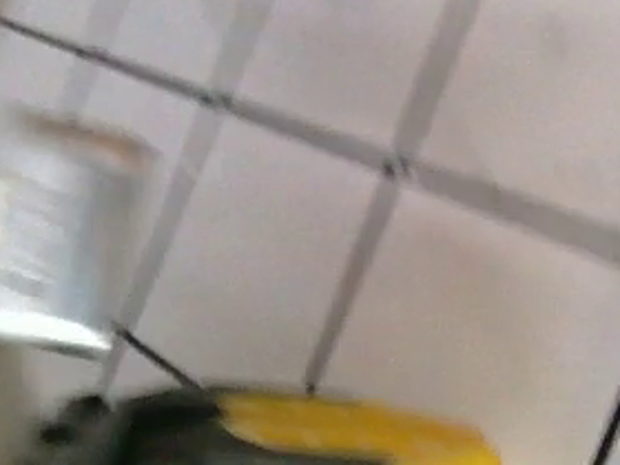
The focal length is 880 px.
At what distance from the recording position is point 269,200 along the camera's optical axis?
32.0 cm

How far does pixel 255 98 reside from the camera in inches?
13.24

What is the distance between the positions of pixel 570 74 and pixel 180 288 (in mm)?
170

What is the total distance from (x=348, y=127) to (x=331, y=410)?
0.12 m

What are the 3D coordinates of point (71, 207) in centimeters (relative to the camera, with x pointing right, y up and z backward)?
(-4.3, 0.5, -16.4)

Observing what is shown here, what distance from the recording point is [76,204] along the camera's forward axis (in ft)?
0.54

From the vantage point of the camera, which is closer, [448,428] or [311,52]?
[448,428]

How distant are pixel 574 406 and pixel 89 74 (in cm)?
28.4

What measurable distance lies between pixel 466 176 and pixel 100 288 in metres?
0.13

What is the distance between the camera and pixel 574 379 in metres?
0.23

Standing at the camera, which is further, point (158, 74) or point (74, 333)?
point (158, 74)

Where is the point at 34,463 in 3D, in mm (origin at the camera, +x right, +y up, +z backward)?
(-52, -44, -174)

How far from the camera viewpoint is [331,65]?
12.35 inches

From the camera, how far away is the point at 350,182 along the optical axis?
11.62 inches

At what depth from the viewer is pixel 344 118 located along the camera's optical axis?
0.30 meters

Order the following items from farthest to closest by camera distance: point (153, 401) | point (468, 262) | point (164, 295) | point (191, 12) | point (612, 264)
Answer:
point (191, 12), point (164, 295), point (468, 262), point (612, 264), point (153, 401)

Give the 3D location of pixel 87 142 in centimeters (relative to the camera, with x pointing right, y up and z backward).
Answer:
(-4.0, 1.7, -16.6)

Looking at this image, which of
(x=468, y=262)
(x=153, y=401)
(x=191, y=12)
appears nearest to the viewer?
(x=153, y=401)

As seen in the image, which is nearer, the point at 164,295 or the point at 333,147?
the point at 333,147

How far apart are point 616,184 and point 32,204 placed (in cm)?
14.9

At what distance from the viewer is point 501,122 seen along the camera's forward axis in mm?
260

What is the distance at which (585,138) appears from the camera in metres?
0.24

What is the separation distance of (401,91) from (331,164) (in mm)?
36
